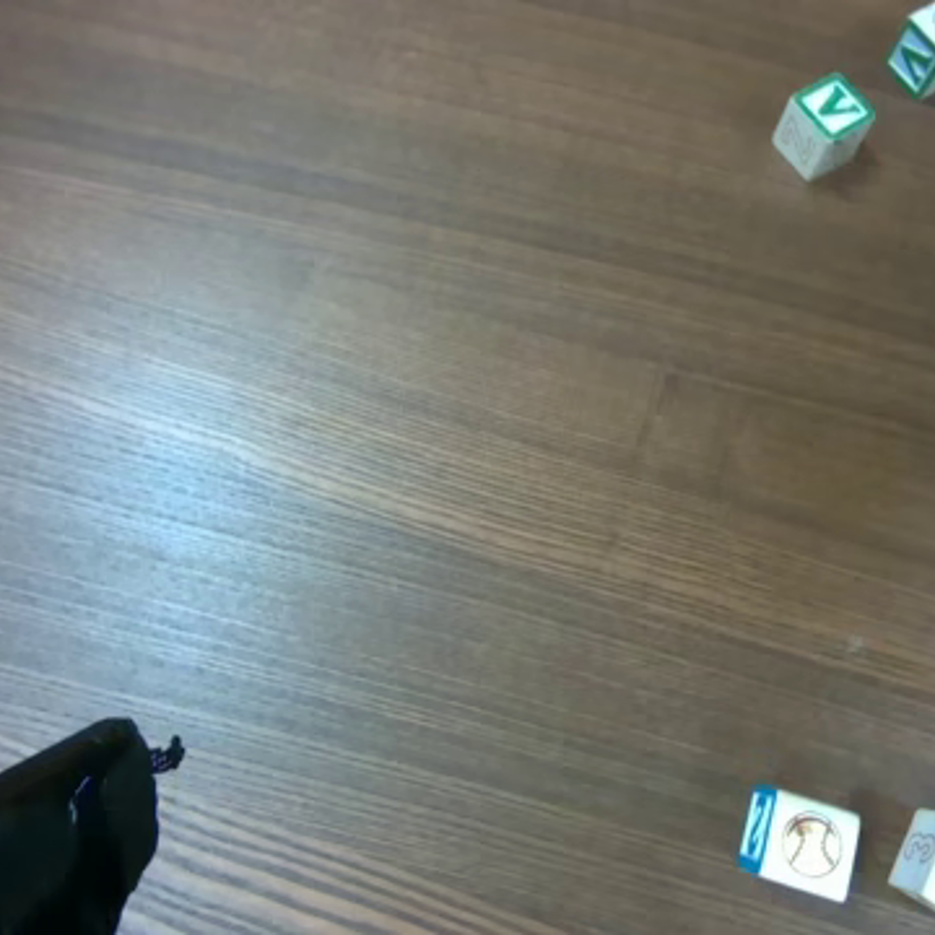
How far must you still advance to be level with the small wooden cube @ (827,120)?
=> 13.5 in
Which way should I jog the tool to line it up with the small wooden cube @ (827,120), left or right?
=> right
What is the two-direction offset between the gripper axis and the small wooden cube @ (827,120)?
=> right by 4.7 in, up by 1.8 in
